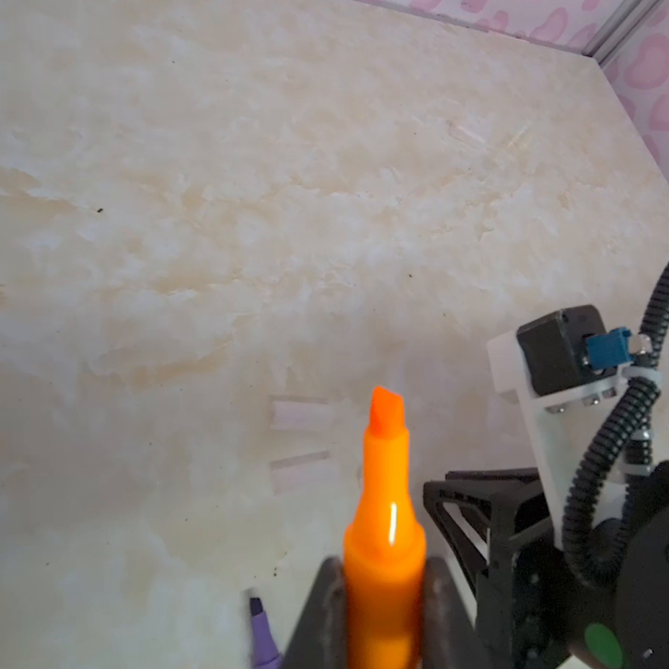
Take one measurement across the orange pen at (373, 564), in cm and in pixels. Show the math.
Real span ≈ 1.4 cm
Opposite edges: (343, 564), (424, 564)
Span in the image = 424 - 343 = 81 px
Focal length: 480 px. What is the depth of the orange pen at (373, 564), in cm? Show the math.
Depth = focal length × real span / span in the image = 480 × 1.4 / 81 = 8.3 cm
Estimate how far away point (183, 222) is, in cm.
31.6
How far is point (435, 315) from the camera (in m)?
0.378
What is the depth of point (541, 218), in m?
0.496
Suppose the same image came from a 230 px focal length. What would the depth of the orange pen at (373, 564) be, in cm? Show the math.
Depth = focal length × real span / span in the image = 230 × 1.4 / 81 = 4.0 cm
